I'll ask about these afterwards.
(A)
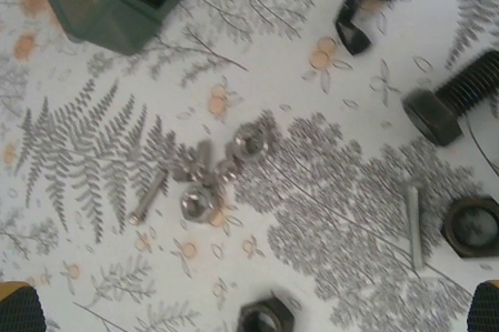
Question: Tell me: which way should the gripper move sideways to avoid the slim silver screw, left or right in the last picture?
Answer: right

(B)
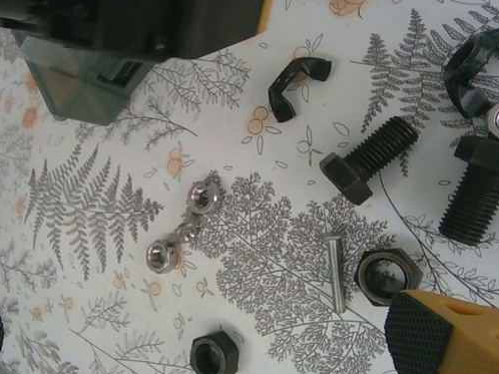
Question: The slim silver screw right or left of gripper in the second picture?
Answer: right

